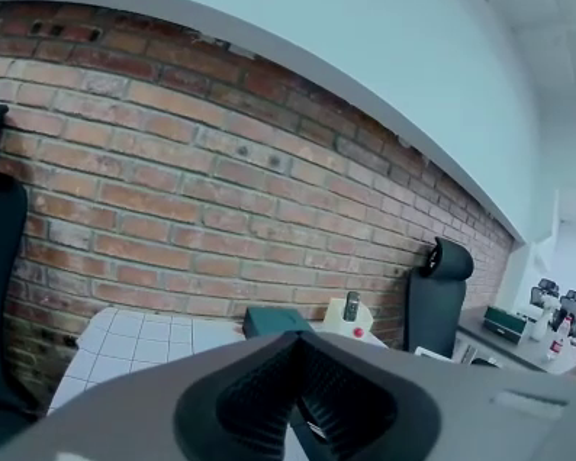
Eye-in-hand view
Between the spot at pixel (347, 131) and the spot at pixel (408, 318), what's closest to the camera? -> The spot at pixel (347, 131).
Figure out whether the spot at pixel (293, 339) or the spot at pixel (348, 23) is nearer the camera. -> The spot at pixel (293, 339).
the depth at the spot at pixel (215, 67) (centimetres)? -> 43.3 centimeters.
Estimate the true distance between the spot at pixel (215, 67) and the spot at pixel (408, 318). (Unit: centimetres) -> 98.6 centimeters.
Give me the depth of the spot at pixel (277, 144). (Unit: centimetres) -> 53.5 centimeters.
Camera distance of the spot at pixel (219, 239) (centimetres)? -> 52.8 centimeters.
